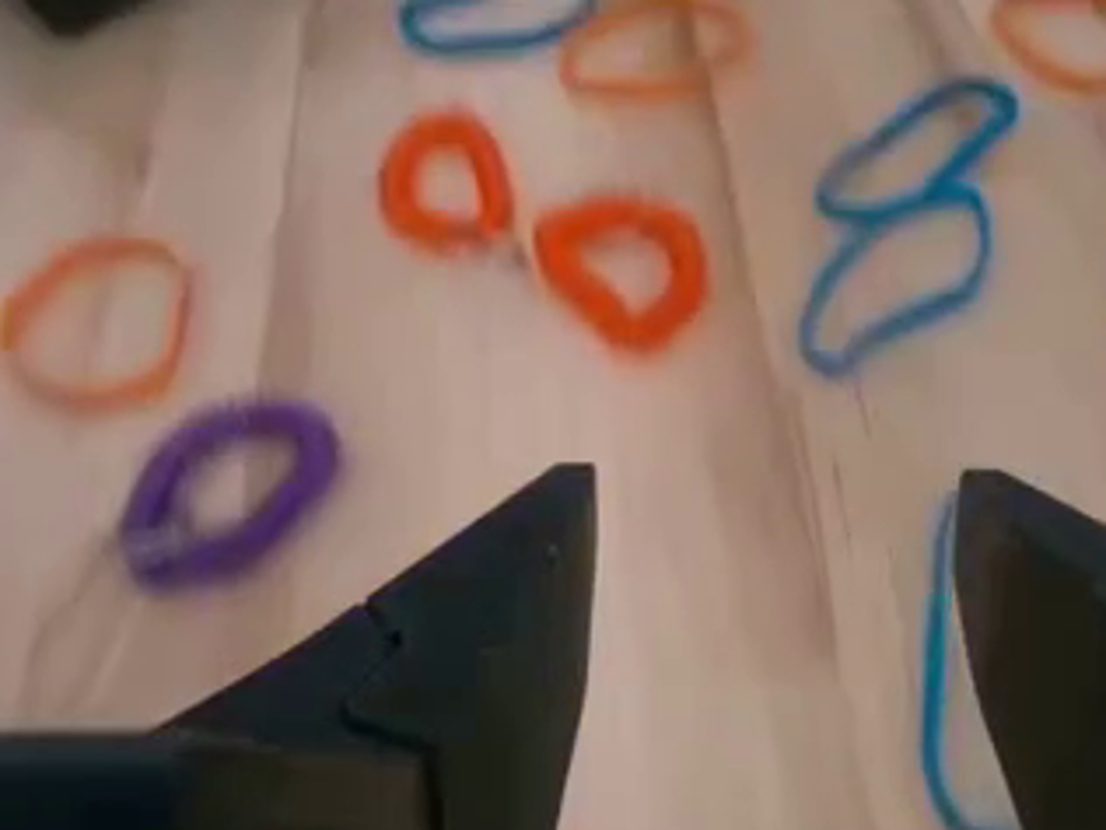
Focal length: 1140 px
Q: Confirm or deny: the orange coil @ column 96, row 253 is wider than 2.6 cm. Return a boolean.
A: True
Q: The orange coil @ column 96, row 253 is how far from the camera?
A: Depth: 34 cm.
